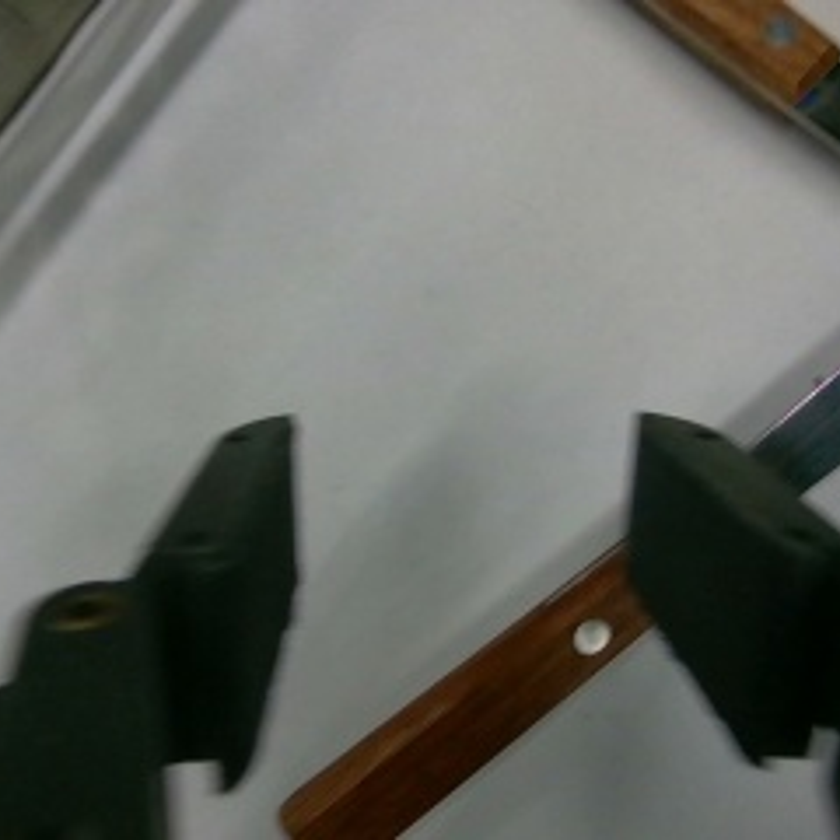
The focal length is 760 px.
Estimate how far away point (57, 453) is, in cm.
14.6
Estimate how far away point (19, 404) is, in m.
0.15
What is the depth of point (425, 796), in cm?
13.4
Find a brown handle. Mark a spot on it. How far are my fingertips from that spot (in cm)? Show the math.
Where the fingertips would meet: pixel (470, 471), depth: about 11.4 cm
Brown handle: pixel (453, 726), depth: about 13.4 cm
Ahead = object depth - fingertip depth = 13.4 - 11.4 = 2.0 cm
Right of the fingertips: about -0.1 cm
Down from the fingertips: about 4.7 cm
Straight-line distance = sqrt(ahead^2 + right^2 + down^2) = sqrt(2.0^2 + (-0.1)^2 + 4.7^2) = 5.1 cm
